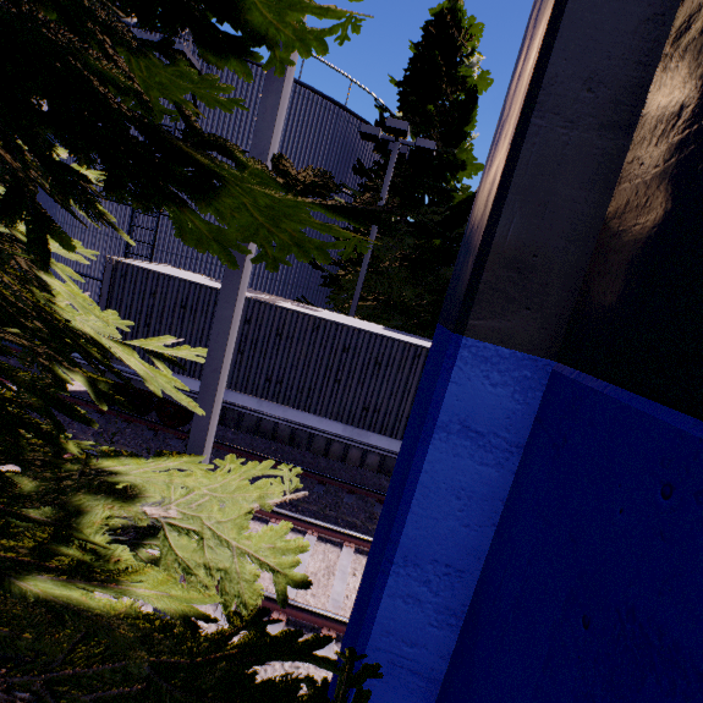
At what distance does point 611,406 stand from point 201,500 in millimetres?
2830

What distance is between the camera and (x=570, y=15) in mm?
1657

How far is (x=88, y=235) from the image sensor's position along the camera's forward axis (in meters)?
15.8

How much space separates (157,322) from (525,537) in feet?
33.5

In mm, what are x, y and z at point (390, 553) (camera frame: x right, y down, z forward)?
(219, 1097, 2121)

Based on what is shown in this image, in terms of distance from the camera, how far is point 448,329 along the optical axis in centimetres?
215

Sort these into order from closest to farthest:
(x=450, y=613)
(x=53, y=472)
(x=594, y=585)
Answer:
(x=594, y=585) → (x=450, y=613) → (x=53, y=472)

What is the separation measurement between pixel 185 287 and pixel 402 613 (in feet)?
30.6

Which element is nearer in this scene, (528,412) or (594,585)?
(594,585)

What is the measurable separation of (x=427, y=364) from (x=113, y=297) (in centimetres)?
1003

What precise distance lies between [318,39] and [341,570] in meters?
7.56

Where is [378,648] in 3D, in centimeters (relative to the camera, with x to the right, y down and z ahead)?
(16, 166, 218)

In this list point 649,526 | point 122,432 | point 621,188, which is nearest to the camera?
point 649,526

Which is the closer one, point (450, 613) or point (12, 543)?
point (12, 543)

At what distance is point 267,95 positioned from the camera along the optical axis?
3385mm

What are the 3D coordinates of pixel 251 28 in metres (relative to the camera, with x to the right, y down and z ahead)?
(-0.63, -2.05, 2.51)

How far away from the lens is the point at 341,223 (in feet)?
57.7

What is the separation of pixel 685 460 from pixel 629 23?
1.85 meters

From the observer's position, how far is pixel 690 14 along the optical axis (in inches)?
58.7

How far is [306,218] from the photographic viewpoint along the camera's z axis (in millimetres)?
2167

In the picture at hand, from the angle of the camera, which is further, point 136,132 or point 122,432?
point 136,132

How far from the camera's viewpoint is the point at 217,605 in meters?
5.46

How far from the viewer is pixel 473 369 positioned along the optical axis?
1910 millimetres
